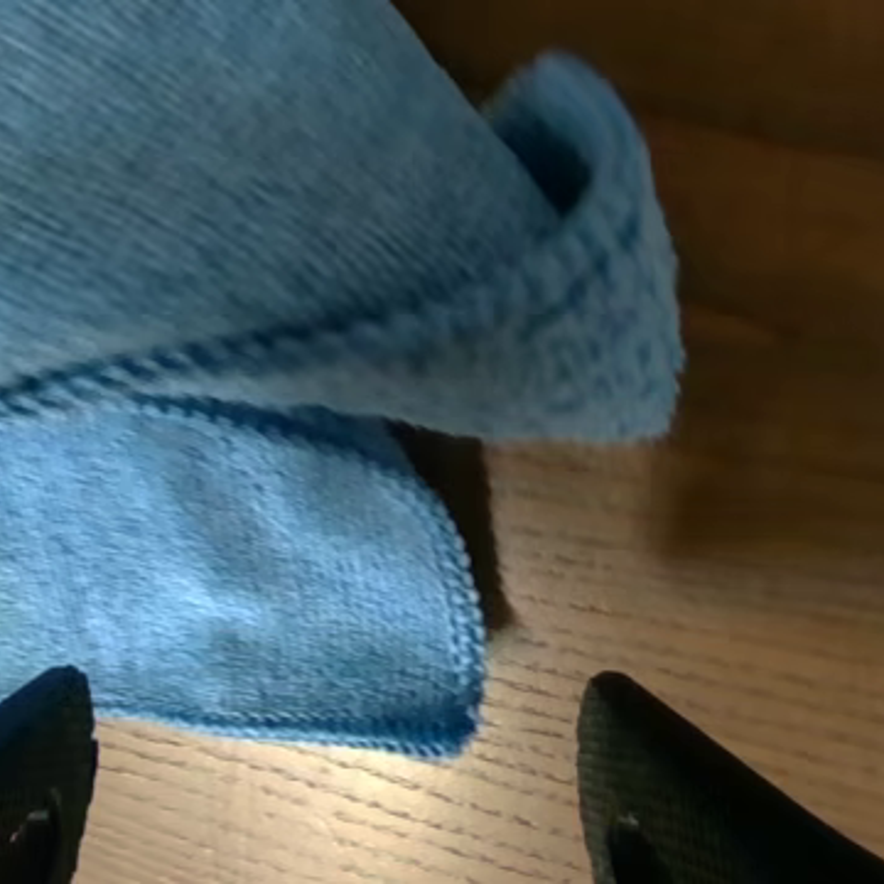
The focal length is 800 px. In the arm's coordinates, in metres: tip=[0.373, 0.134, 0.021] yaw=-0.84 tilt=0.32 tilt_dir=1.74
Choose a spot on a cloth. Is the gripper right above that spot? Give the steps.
Cloth: at (23, 271)
Going straight down, the gripper lands at: (379, 623)
Offset right in the picture ≈ -0.019 m
Offset up in the picture ≈ 0.055 m
Picture right, in the arm's axes = (cos(yaw), sin(yaw)) = (cos(-0.84), sin(-0.84)) = (0.667, -0.745)
Picture up, in the arm's axes = (-sin(yaw), cos(yaw)) = (0.745, 0.667)
Move = offset right · picture right + offset up · picture up = -0.019 · (0.667, -0.745) + 0.055 · (0.745, 0.667) = (0.028, 0.051) m
New position = tip + move = (0.373, 0.134) + (0.028, 0.051) = (0.401, 0.185) m
Length of the move = √(0.028² + 0.051²) = 0.058 m
Lined up (within 0.02 m)? 0.058 ≥ 0.02, so no
